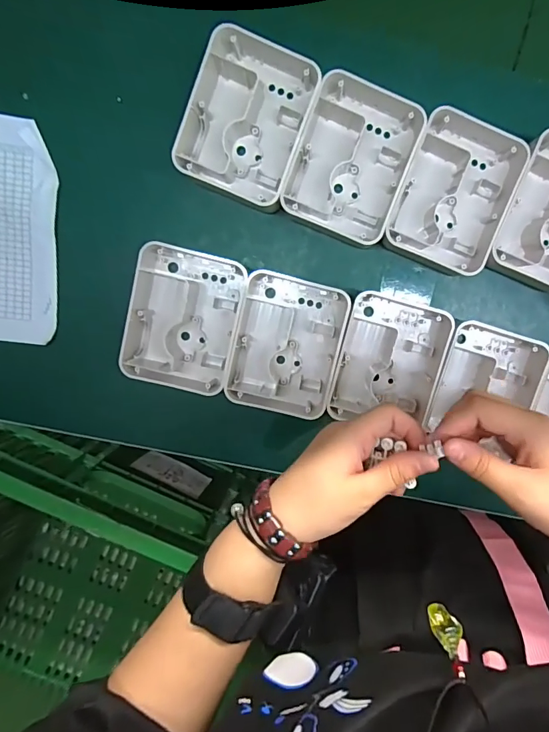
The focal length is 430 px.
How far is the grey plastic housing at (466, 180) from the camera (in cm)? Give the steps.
Endpoints: (484, 122), (427, 261)
Actual span ≈ 14.2 cm
Span in the image = sqrt((484 - 427)^2 + (261 - 122)^2) = 150 px
Distance = focal length * actual span / span in the image = 430 * 14.2 / 150 = 40.7 cm
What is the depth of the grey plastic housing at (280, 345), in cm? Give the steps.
Endpoints: (304, 280), (273, 412)
Actual span ≈ 13.3 cm
Span in the image = sqrt((304 - 273)^2 + (412 - 280)^2) = 136 px
Distance = focal length * actual span / span in the image = 430 * 13.3 / 136 = 42.1 cm
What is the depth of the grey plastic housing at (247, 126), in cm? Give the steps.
Endpoints: (268, 40), (217, 188)
Actual span ≈ 14.0 cm
Span in the image = sqrt((268 - 217)^2 + (188 - 40)^2) = 157 px
Distance = focal length * actual span / span in the image = 430 * 14.0 / 157 = 38.3 cm
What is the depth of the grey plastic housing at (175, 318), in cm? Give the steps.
Endpoints: (195, 251), (166, 386)
Actual span ≈ 13.3 cm
Span in the image = sqrt((195 - 166)^2 + (386 - 251)^2) = 138 px
Distance = focal length * actual span / span in the image = 430 * 13.3 / 138 = 41.4 cm
